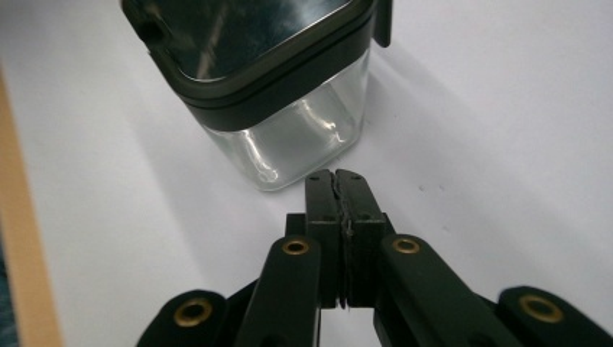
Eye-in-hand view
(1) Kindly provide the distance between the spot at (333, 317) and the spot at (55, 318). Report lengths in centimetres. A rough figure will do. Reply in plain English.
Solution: Straight-line distance, the spot at (333, 317) to the spot at (55, 318): 14 centimetres.
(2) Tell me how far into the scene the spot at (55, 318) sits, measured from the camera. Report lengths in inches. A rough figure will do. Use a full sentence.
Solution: The distance between the lens and the spot at (55, 318) is 6 inches.
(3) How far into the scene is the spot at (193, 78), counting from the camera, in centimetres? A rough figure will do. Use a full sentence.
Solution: The distance from the camera to the spot at (193, 78) is 9 centimetres.
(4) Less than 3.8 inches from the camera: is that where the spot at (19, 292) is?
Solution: nope
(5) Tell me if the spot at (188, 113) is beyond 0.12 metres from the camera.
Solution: yep
